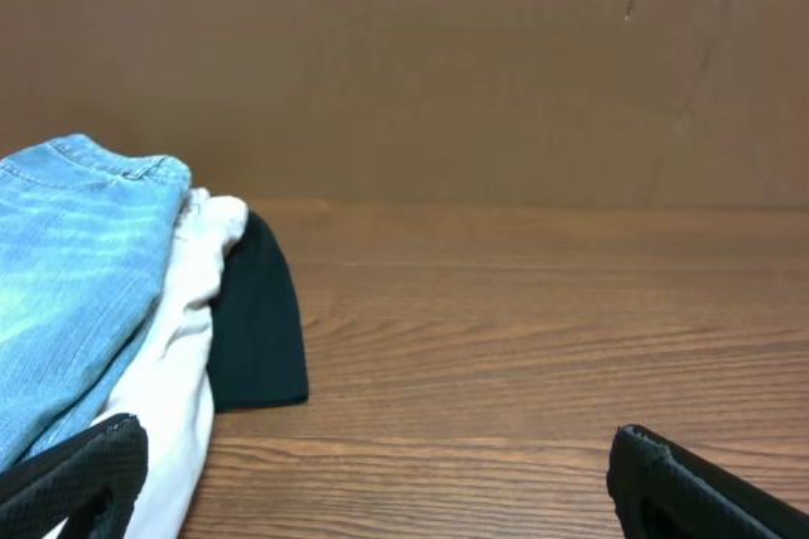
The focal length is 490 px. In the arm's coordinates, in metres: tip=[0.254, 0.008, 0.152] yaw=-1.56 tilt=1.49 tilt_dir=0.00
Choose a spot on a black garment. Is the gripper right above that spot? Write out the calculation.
Black garment: at (255, 360)
Where the gripper would land: below the image
Error right in the image ≈ -0.081 m
Error up in the image ≈ 0.195 m
Image right, in the arm's axes = (cos(yaw), sin(yaw)) = (cos(-1.56), sin(-1.56)) = (0.011, -1.000)
Image up, in the arm's axes = (-sin(yaw), cos(yaw)) = (1.000, 0.011)
Move = error right · image right + error up · image up = -0.081 · (0.011, -1.000) + 0.195 · (1.000, 0.011) = (0.194, 0.083) m
New position = tip + move = (0.254, 0.008) + (0.194, 0.083) = (0.448, 0.091) m
Length of the move = √(0.194² + 0.083²) = 0.211 m
Lined up (within 0.02 m)? 0.211 ≥ 0.02, so no
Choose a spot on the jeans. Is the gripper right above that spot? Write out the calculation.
Jeans: at (36, 241)
Where the gripper would land: below the image
Error right in the image ≈ -0.252 m
Error up in the image ≈ 0.256 m
Image right, in the arm's axes = (cos(yaw), sin(yaw)) = (cos(-1.56), sin(-1.56)) = (0.011, -1.000)
Image up, in the arm's axes = (-sin(yaw), cos(yaw)) = (1.000, 0.011)
Move = error right · image right + error up · image up = -0.252 · (0.011, -1.000) + 0.256 · (1.000, 0.011) = (0.253, 0.255) m
New position = tip + move = (0.254, 0.008) + (0.253, 0.255) = (0.507, 0.263) m
Length of the move = √(0.253² + 0.255²) = 0.359 m
Lined up (within 0.02 m)? 0.359 ≥ 0.02, so no
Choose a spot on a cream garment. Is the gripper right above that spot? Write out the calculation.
Cream garment: at (162, 390)
Where the gripper would land: below the image
Error right in the image ≈ -0.118 m
Error up in the image ≈ 0.135 m
Image right, in the arm's axes = (cos(yaw), sin(yaw)) = (cos(-1.56), sin(-1.56)) = (0.011, -1.000)
Image up, in the arm's axes = (-sin(yaw), cos(yaw)) = (1.000, 0.011)
Move = error right · image right + error up · image up = -0.118 · (0.011, -1.000) + 0.135 · (1.000, 0.011) = (0.134, 0.119) m
New position = tip + move = (0.254, 0.008) + (0.134, 0.119) = (0.388, 0.127) m
Length of the move = √(0.134² + 0.119²) = 0.179 m
Lined up (within 0.02 m)? 0.179 ≥ 0.02, so no
